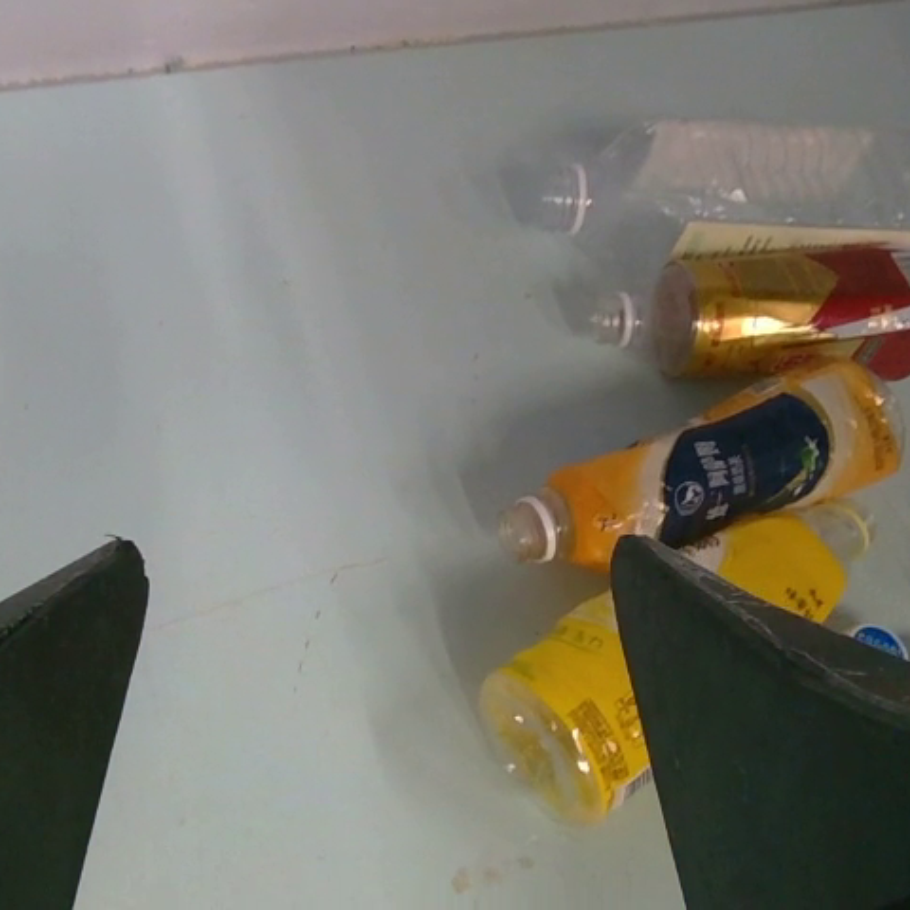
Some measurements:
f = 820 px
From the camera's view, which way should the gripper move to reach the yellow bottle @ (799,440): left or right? right
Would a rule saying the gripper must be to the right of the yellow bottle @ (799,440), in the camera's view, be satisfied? no
